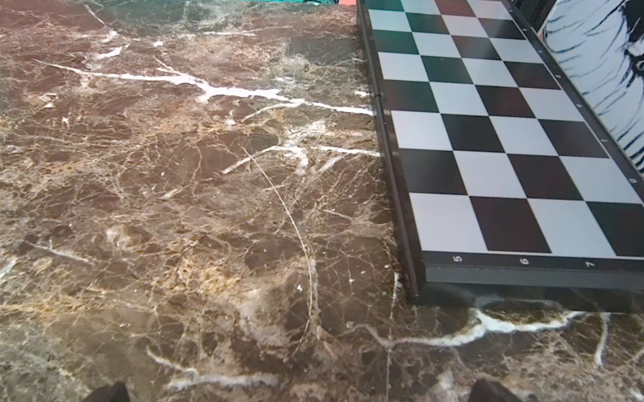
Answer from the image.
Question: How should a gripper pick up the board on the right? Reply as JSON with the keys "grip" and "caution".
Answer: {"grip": "Grasp it firmly by its raised outer edge", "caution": "Lift slowly and keep it level, since it is wide and may tilt or slip"}

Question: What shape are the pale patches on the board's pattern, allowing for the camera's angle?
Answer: Square

Question: How much farther from the viewer is point (432, 113) than point (571, 200) in cm? Just the number.
Answer: 3.1

Question: quick check: the black-and-white checkerboard at (501, 136) or point (403, 211) closer to cam?
Answer: point (403, 211)

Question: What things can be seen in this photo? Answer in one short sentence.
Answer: A black-and-white checkered board sits on a brown marble-patterned surface, with a black-and-white patterned item at the top right.

Question: How far would I have to move to get from the black-and-white checkerboard at (501, 136) to point (548, 157) in a straight line in cm? Just the number.
Answer: 2.5

